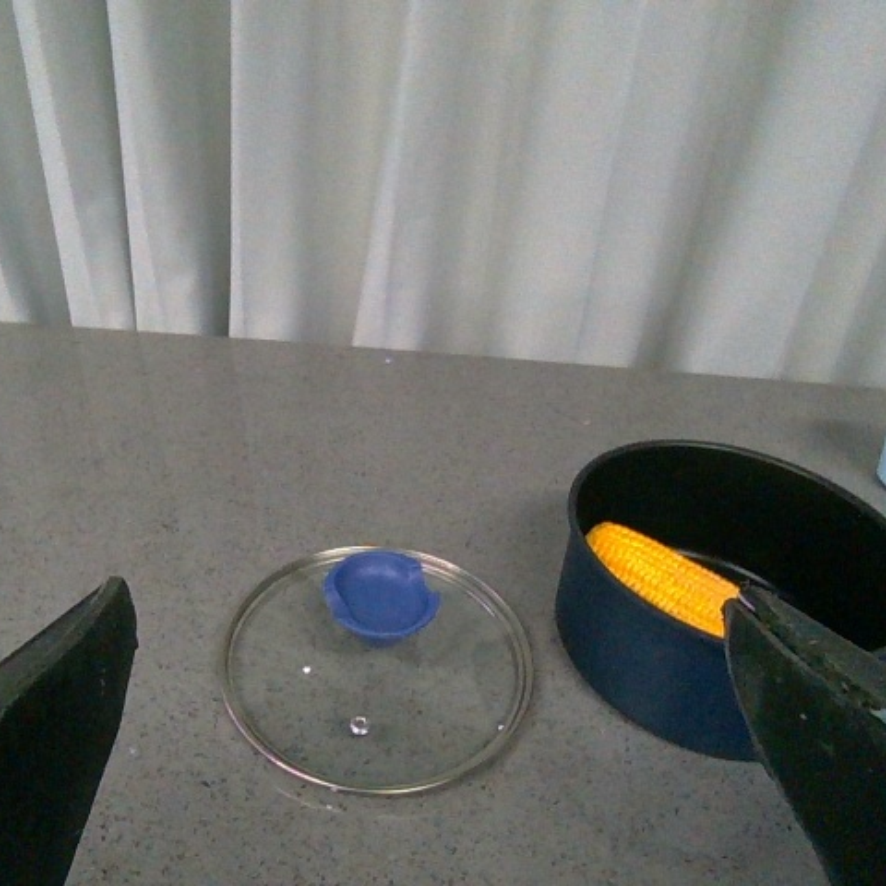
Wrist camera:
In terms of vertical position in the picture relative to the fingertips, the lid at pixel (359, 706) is further down.
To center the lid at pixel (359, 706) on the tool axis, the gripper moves 0.6 centimeters to the left and 23.1 centimeters down.
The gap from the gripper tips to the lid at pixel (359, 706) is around 29.6 centimeters.
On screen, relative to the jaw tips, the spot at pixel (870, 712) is lower.
